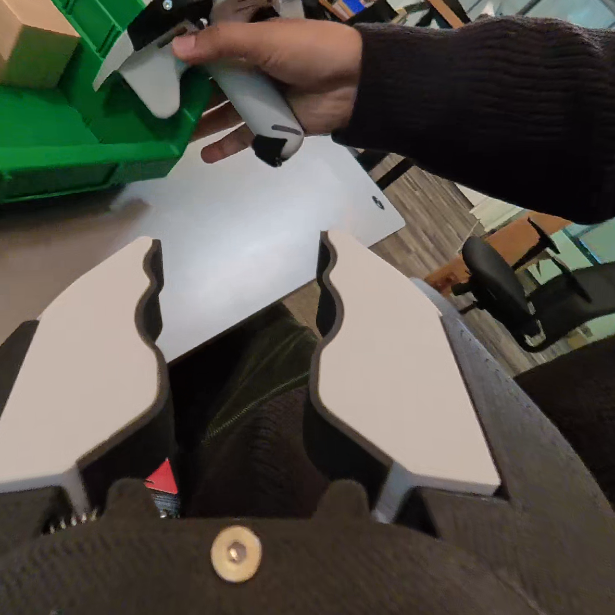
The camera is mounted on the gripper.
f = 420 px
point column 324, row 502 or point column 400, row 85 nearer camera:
point column 324, row 502
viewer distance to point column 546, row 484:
6.9 centimeters
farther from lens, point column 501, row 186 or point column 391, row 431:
point column 501, row 186
